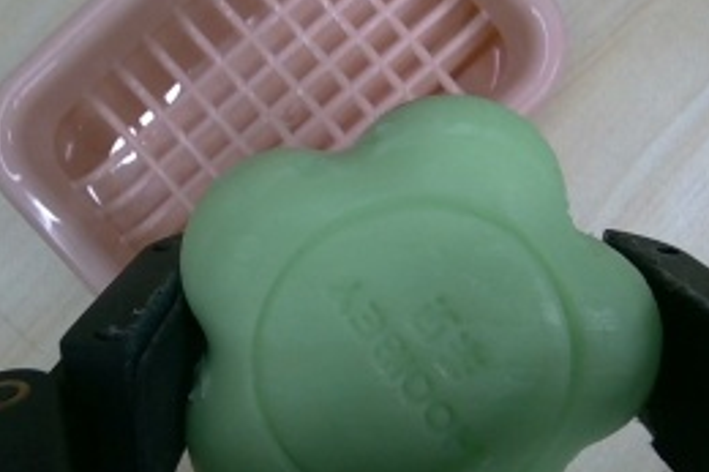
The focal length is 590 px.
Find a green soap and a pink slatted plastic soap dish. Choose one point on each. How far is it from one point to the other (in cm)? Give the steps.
Green soap: pixel (432, 328), depth: about 6.9 cm
Pink slatted plastic soap dish: pixel (301, 15), depth: about 15.8 cm
Difference across the image: about 7.3 cm
Depth difference = 15.8 - 6.9 = 8.9 cm
Straight-line distance = sqrt(difference across the image^2 + depth difference^2) = sqrt(7.3^2 + 8.9^2) = 11.5 cm
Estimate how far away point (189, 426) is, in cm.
7.7
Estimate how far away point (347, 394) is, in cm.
7.0
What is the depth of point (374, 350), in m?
0.069
